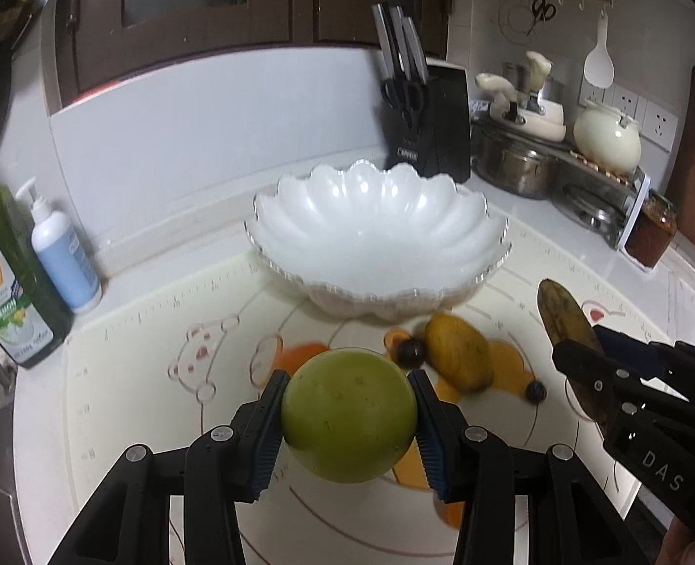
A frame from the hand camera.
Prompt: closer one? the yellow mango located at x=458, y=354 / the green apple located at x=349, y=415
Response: Comparing how far the yellow mango located at x=458, y=354 and the green apple located at x=349, y=415 are from the camera, the nearer is the green apple.

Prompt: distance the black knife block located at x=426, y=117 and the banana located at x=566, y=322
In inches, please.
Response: Measured point to point, the black knife block located at x=426, y=117 and the banana located at x=566, y=322 are 15.4 inches apart.

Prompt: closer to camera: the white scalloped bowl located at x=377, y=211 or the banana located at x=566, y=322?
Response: Between the white scalloped bowl located at x=377, y=211 and the banana located at x=566, y=322, the lens is nearest to the banana.

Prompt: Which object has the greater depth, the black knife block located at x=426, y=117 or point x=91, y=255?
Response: Checking the black knife block located at x=426, y=117 against point x=91, y=255, the farther from the camera turns out to be the black knife block located at x=426, y=117.

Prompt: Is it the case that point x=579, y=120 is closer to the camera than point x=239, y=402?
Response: Nope

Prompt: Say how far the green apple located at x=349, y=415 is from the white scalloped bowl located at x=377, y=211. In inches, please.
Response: A string stretched from the green apple located at x=349, y=415 to the white scalloped bowl located at x=377, y=211 would measure 14.2 inches.

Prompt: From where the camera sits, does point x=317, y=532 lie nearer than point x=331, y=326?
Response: Yep

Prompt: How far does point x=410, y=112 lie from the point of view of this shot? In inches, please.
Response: The range from the camera to point x=410, y=112 is 16.3 inches.

